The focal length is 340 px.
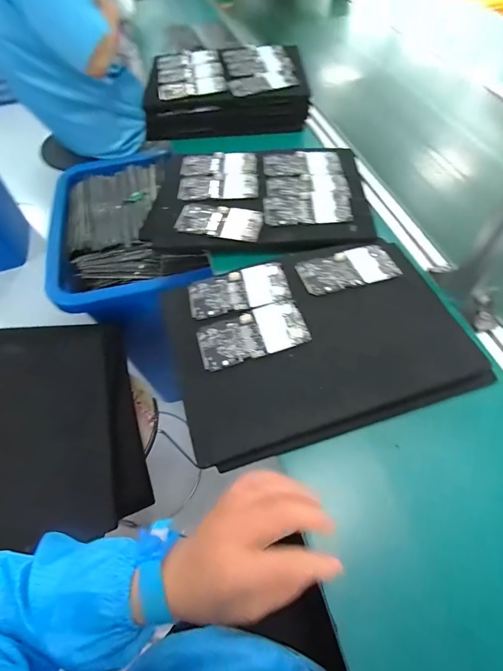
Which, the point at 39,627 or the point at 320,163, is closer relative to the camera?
the point at 39,627

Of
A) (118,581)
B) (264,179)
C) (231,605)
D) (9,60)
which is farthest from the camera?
(9,60)

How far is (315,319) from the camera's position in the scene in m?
0.424

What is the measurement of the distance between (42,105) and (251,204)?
887 mm

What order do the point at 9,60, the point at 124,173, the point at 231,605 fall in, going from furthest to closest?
the point at 9,60 > the point at 124,173 > the point at 231,605

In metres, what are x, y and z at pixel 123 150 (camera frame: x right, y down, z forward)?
(-0.416, -0.599, 1.094)

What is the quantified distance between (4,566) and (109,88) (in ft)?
4.019

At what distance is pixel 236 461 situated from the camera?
358mm

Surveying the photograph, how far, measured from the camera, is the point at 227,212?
0.550m

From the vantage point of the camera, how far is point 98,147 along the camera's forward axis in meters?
1.102

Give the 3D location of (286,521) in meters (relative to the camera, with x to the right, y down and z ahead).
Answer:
(0.025, 0.132, 0.239)

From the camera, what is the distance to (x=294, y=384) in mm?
393

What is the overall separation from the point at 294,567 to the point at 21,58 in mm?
1290

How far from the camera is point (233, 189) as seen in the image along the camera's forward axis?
0.585 metres

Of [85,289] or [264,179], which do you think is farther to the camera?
[85,289]

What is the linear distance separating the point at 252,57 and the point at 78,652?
3.336ft

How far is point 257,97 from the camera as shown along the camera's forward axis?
70.2 cm

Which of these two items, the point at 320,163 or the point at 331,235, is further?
the point at 320,163

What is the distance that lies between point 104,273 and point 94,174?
0.973ft

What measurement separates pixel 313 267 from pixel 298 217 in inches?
4.46

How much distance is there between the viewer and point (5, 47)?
87.6 cm

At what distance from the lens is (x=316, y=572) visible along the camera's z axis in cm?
23.6

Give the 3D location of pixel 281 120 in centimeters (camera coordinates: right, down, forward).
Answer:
(6.5, -46.7, 73.3)
